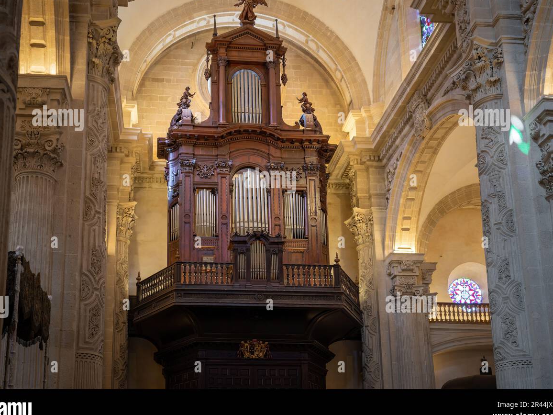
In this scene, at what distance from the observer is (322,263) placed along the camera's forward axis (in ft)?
69.1

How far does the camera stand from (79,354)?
40.2ft

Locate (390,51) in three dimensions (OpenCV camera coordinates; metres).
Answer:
(3.23, -4.43, 22.96)

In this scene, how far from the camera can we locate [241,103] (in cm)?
2268

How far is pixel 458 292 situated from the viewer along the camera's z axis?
26656 millimetres

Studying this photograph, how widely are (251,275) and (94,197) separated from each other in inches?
283

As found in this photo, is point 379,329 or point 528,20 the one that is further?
point 379,329

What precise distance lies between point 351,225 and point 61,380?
13050mm

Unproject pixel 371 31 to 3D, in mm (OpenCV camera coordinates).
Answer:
(2807, -5178, 23745)

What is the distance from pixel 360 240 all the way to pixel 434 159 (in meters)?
3.66

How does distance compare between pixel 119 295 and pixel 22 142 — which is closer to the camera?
pixel 22 142

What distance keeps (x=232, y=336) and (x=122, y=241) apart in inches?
168

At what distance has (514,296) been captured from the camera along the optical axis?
13108 millimetres

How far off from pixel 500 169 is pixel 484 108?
1254mm

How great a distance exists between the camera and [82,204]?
40.5 ft

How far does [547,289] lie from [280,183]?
1019 cm

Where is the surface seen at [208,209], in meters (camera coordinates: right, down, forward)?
(-1.79, 0.06, 21.24)

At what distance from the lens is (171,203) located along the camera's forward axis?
71.6 feet

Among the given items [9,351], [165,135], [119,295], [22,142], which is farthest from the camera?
[165,135]

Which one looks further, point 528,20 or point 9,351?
point 528,20

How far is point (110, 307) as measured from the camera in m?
20.5

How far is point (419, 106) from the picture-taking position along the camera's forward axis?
19.2 metres

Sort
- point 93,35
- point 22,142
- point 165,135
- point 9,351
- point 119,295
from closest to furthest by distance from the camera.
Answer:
point 9,351, point 22,142, point 93,35, point 119,295, point 165,135
